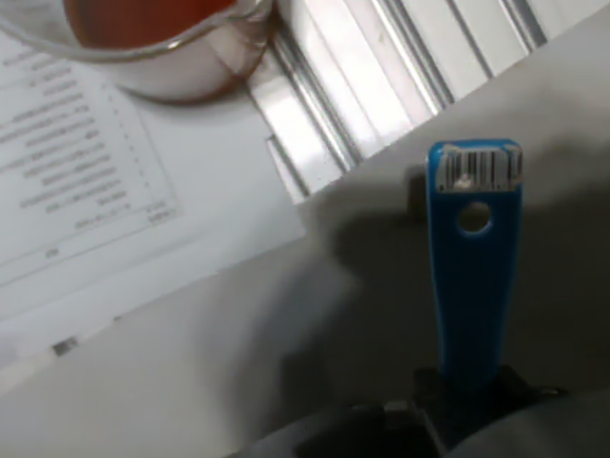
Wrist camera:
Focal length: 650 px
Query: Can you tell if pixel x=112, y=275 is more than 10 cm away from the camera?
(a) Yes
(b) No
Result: a
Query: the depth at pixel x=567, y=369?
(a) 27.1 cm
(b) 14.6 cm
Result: a
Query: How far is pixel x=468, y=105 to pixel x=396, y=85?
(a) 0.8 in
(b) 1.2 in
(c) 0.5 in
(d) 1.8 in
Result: b
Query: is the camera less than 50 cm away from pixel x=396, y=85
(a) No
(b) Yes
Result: b
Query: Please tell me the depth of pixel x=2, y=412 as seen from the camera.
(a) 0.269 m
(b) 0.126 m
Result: a
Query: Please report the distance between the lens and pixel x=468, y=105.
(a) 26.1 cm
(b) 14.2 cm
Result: a
